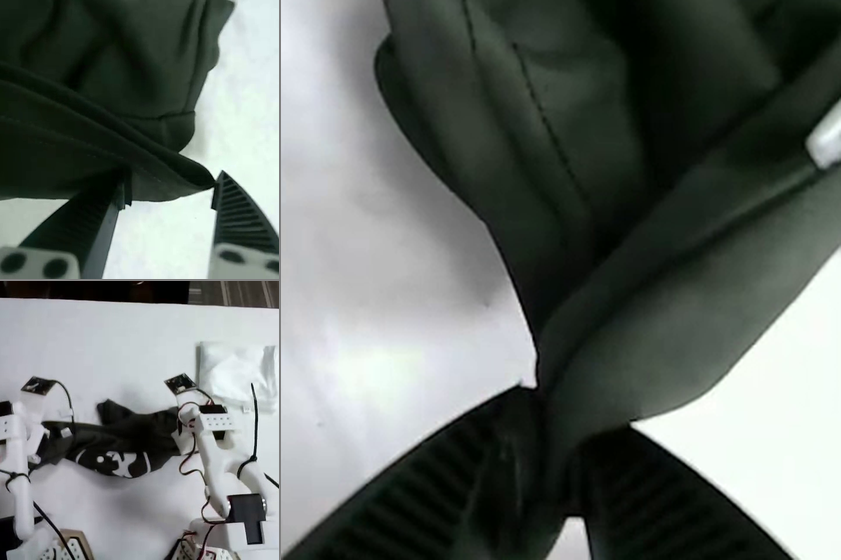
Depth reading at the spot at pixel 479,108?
Its depth is about 13.5 cm.

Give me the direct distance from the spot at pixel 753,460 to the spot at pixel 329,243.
Around 10.6 cm, point to point.

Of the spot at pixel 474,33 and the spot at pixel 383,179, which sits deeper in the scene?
The spot at pixel 383,179.

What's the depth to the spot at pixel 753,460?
About 18.2 cm.

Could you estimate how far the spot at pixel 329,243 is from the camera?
I'd say 15.7 cm.

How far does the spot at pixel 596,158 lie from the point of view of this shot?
14.2 cm from the camera.

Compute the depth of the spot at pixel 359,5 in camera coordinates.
Around 13.9 cm.

